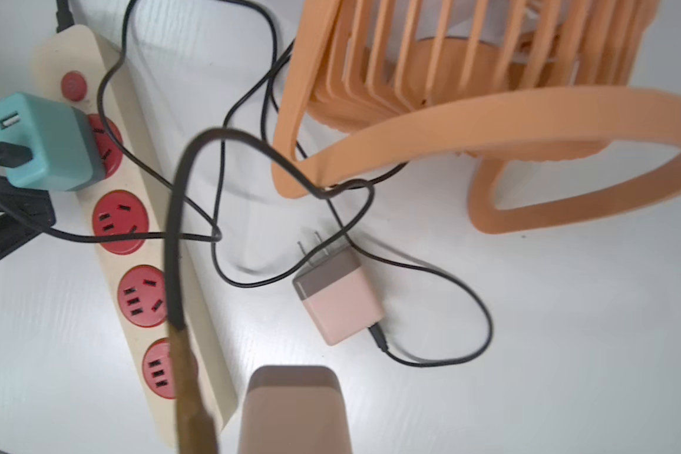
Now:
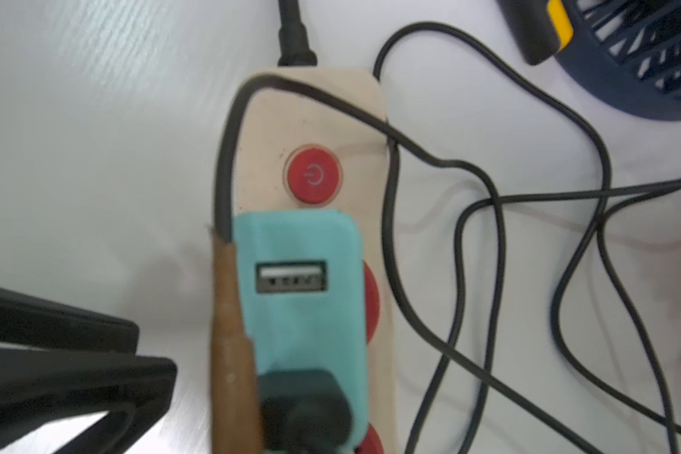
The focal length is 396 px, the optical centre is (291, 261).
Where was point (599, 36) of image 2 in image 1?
out of view
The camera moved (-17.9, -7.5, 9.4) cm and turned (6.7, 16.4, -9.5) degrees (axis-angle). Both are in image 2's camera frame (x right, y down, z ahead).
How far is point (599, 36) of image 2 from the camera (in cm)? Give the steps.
In image 1: out of view, so can't triangulate
Depth ≈ 14.8 cm
